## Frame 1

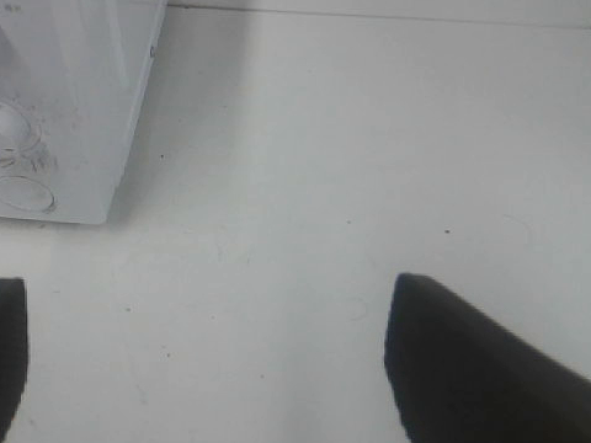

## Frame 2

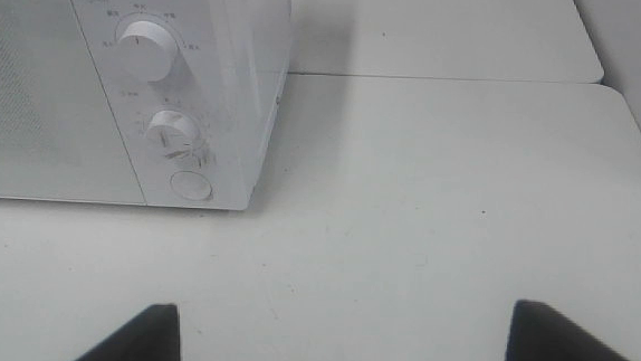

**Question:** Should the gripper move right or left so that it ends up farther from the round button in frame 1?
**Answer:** Right

